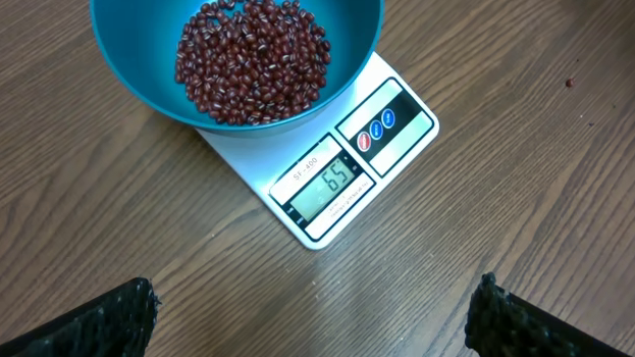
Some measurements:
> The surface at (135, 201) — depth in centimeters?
26.1 cm
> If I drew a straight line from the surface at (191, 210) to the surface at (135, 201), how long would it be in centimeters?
4.5 cm
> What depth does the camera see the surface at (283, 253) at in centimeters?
26.1 cm
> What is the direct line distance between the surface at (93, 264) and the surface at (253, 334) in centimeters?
13.3 cm
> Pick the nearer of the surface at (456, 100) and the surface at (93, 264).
the surface at (93, 264)
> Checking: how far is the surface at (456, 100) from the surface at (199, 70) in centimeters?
21.9 cm
